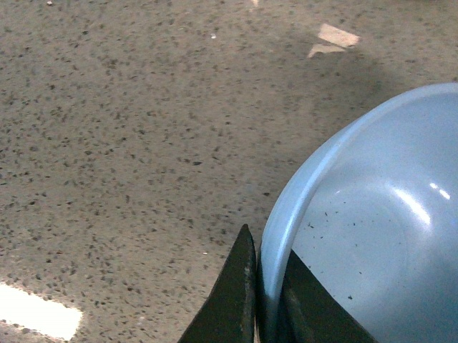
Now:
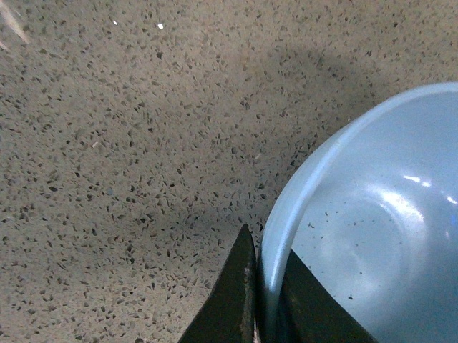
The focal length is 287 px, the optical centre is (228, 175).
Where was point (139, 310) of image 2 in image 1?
out of view
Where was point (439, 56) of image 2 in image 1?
out of view
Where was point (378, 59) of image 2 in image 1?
out of view
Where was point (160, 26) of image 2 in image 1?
out of view
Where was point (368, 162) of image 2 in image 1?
moved
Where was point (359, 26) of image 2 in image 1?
out of view
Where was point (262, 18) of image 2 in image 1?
out of view
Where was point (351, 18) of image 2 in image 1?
out of view
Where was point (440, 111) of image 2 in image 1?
moved
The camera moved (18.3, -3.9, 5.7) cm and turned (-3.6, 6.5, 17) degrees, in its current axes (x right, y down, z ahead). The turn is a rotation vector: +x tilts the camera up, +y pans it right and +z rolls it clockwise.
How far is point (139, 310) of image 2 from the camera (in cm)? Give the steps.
In image 1: out of view, so can't triangulate
Depth by eye ≈ 11.9 cm
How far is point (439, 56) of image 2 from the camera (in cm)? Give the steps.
In image 1: out of view, so can't triangulate
Depth by eye ≈ 16.2 cm
